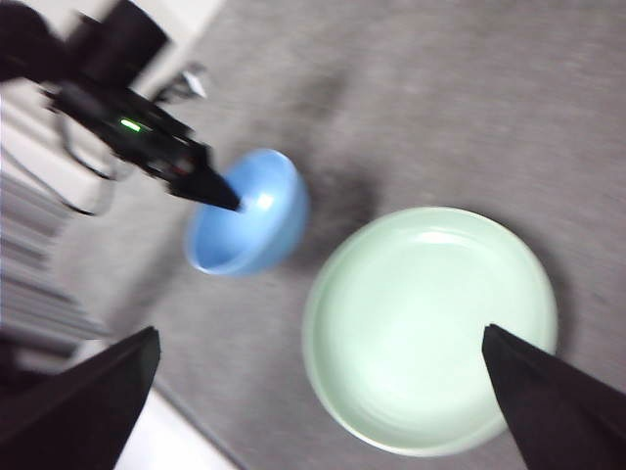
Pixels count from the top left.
What's the z-distance of the bowl at (245, 220) from the camera?
1: 34.3 centimeters 2: 16.9 centimeters 3: 48.9 centimeters 4: 24.0 centimeters
-> 3: 48.9 centimeters
Looking at this photo, is the plate at (430, 324) or the surface at (282, 161) farther from where the picture was taken?
1: the surface at (282, 161) 2: the plate at (430, 324)
-> 1: the surface at (282, 161)
So how far away from us is the surface at (206, 418) in this picture?
1: 25.9 centimeters 2: 44.5 centimeters
-> 2: 44.5 centimeters
Distance from camera: which is greater, the surface at (498, 337) or the surface at (511, 22)?
1: the surface at (511, 22) 2: the surface at (498, 337)
-> 1: the surface at (511, 22)
Give the depth of the surface at (342, 268) relative to the camera.
1: 172.2 centimeters 2: 352.5 centimeters 3: 84.1 centimeters 4: 41.1 centimeters
-> 4: 41.1 centimeters
